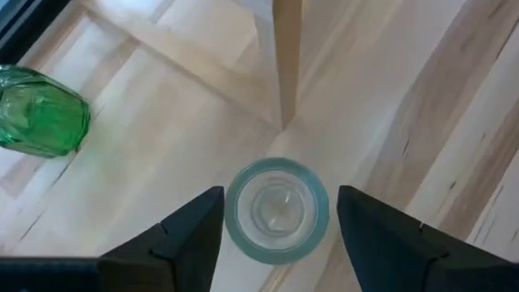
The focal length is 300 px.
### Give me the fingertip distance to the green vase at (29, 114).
21.8 centimetres

